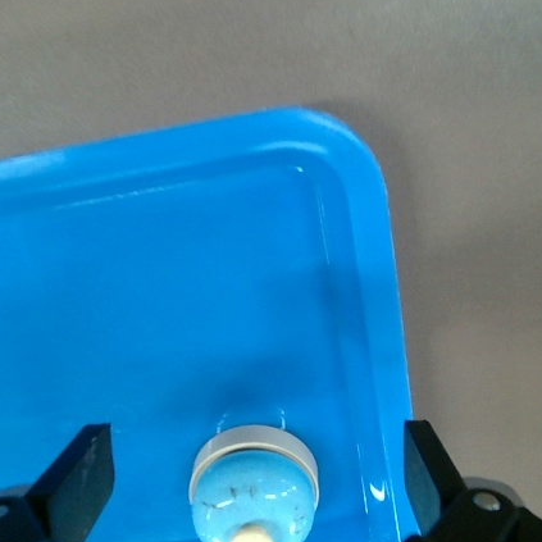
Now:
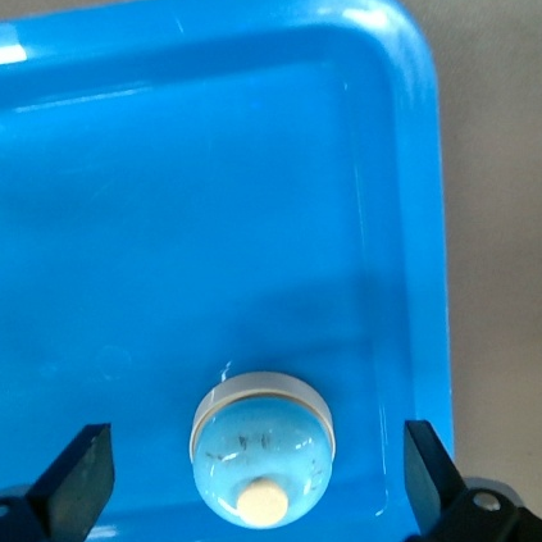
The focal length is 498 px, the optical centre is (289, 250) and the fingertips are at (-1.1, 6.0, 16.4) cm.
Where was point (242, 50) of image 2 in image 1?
[228, 164]
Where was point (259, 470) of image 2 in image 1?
[248, 517]
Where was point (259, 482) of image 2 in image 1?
[248, 528]
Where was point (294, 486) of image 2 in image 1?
[279, 530]
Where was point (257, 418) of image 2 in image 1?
[246, 470]
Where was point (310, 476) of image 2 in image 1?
[294, 521]
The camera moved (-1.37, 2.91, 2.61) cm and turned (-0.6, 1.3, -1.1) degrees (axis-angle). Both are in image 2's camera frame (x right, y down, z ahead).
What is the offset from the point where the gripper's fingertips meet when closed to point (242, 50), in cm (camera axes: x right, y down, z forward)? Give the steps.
Match in image 1: (228, 164)
Lens distortion: small
With the camera's turn undone = (228, 164) rotated by (0.6, -1.3, 1.1) degrees = (218, 157)
Parallax in y = 157 - 50 = 107 px
Pixels from centre = 157 - 250 = -93 px
Depth = (focal length * move down - pixels from centre * move ahead) / parallax = (498 * 2.91 - (-93) * 2.61) / 107 = (1449.18 - (-242.73)) / 107 = 1691.91 / 107 = 15.8 cm
Right of the camera = (x - centre x) * depth / focal length = (242 - 289) * 15.8 / 498 = -1.5 cm
Down from the camera = (y - centre y) * depth / focal length = (50 - 250) * 15.8 / 498 = -6.3 cm
Offset = (right, down, depth) - fingertips = (-1.5, -6.3, 15.8) - (-1.1, 6.0, 16.4) = (-0.4, -12.3, -0.6) cm
Between the fingers? no
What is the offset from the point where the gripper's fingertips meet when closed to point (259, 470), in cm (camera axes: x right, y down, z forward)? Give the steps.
Match in image 1: (248, 517)
Lens distortion: small
With the camera's turn undone = (248, 517) rotated by (0.6, -1.3, 1.1) degrees = (232, 510)
Parallax in y = 510 - 470 = 40 px
Pixels from centre = 510 - 250 = 260 px
Depth = (focal length * move down - pixels from centre * move ahead) / parallax = (498 * 2.91 - 260 * 2.61) / 40 = (1449.18 - 678.6) / 40 = 770.58 / 40 = 19.3 cm
Right of the camera = (x - centre x) * depth / focal length = (259 - 289) * 19.3 / 498 = -1.2 cm
Down from the camera = (y - centre y) * depth / focal length = (470 - 250) * 19.3 / 498 = 8.5 cm
Offset = (right, down, depth) - fingertips = (-1.2, 8.5, 19.3) - (-1.1, 6.0, 16.4) = (-0.1, 2.5, 2.9) cm
Between the fingers? no
